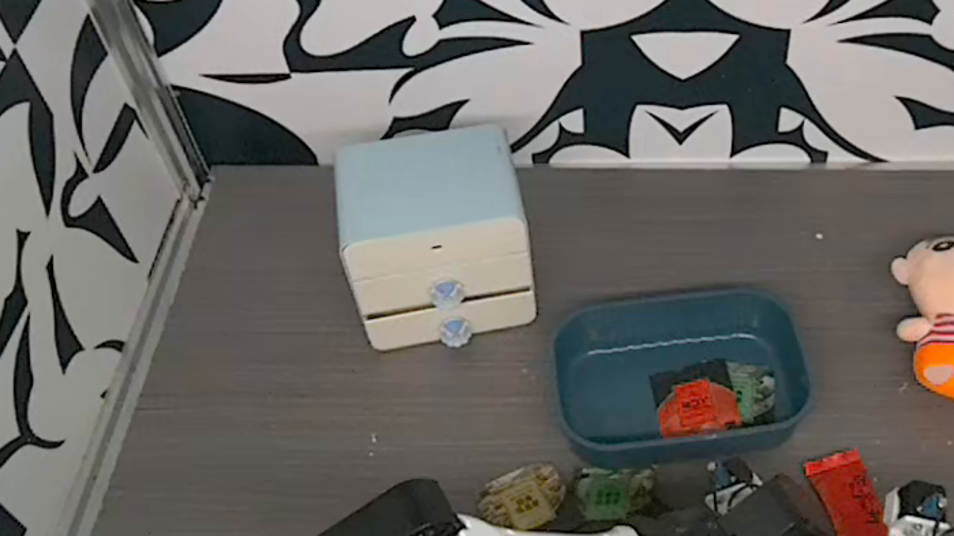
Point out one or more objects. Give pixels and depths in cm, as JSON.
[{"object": "green tea bag in box", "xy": [756, 389], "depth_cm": 102.6}, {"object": "red long tea sachet", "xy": [845, 490], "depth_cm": 95.2}, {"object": "teal plastic storage box", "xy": [609, 351], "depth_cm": 105.3}, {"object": "small blue cream drawer cabinet", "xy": [436, 240], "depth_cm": 96.8}]
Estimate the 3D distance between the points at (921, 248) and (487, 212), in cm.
44.4
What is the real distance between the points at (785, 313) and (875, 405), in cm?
12.9
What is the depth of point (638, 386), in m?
1.034
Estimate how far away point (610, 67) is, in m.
1.159
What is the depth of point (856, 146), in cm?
125.2
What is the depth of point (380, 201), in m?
0.980
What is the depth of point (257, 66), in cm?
116.0
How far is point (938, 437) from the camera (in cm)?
99.8
